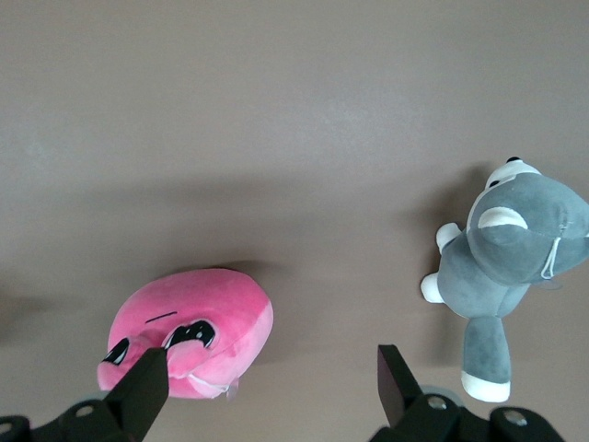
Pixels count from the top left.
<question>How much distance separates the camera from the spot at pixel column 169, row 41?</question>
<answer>Roughly 43.0 centimeters</answer>
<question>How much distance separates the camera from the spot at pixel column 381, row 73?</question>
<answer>Roughly 44.3 centimeters</answer>
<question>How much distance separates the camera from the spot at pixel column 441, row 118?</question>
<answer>Roughly 45.5 centimeters</answer>
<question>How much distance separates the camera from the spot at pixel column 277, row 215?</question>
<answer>Roughly 47.3 centimeters</answer>
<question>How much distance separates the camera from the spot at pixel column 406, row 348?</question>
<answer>Roughly 51.3 centimeters</answer>
